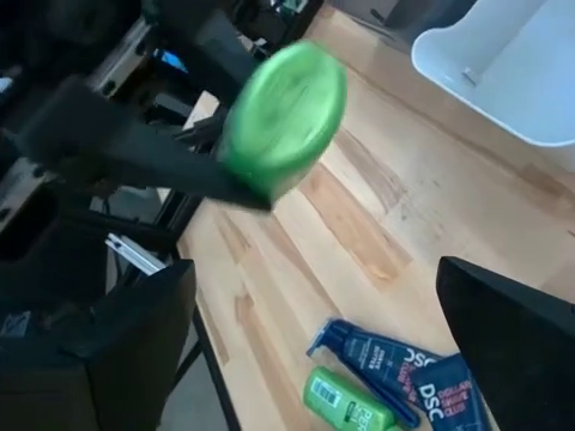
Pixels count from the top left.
[request] What distance is pixel 382,331 from the camera at (inches)?
[reply] Approximately 13.1 inches
[request] Between pixel 171,238 and pixel 161,310, what's closest to the camera?
[reply] Pixel 161,310
[request] Who's closer to the camera, pixel 240,165 or pixel 357,226?
[reply] Pixel 240,165
[request] Work out how far pixel 359,334 is from the camera's viewpoint. (Unit: inches)
[reply] Approximately 12.8 inches
[request] Pixel 200,398: more than 40 inches from the lens or not? (yes/no)
[reply] Yes
